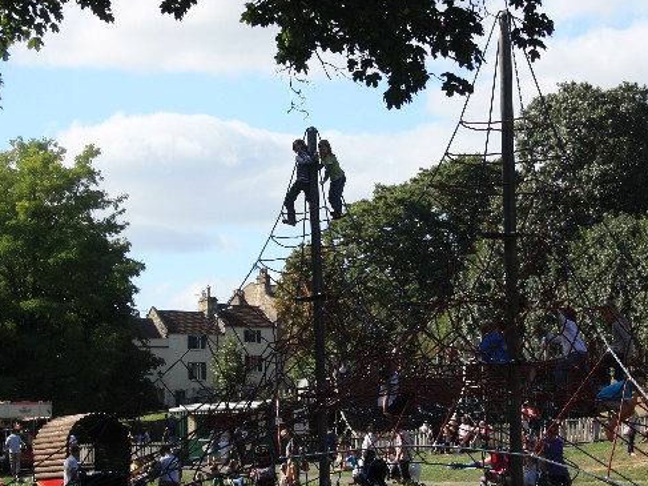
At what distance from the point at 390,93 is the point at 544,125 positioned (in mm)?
1964

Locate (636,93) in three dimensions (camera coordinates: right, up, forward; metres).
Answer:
(15.96, 7.60, 70.60)

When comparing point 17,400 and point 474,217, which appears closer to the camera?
point 474,217

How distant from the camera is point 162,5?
18566 mm

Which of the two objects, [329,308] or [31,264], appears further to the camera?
[31,264]

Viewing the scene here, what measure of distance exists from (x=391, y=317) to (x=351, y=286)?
0.77 metres

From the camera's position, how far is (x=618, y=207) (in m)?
71.3

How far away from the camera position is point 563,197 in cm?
1758

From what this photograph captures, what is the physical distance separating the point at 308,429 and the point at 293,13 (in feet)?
24.1

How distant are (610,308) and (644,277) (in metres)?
0.83

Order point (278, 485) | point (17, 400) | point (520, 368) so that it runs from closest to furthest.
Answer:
point (520, 368) → point (278, 485) → point (17, 400)

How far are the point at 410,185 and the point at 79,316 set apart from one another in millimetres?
15710

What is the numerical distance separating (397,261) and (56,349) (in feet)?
142

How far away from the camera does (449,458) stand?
4004 cm

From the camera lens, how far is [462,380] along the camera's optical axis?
56.4 feet

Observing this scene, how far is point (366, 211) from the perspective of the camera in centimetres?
3091

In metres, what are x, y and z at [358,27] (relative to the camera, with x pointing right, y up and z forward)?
(0.41, 2.56, 16.48)

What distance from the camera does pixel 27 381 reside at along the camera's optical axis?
59.8m

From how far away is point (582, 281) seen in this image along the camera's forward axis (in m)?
18.3

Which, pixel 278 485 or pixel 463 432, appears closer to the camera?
pixel 463 432

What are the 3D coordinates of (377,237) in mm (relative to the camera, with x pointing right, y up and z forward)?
(757, 76, 19743)

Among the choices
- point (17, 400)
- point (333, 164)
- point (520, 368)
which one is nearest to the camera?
point (520, 368)

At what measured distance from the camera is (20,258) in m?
61.1
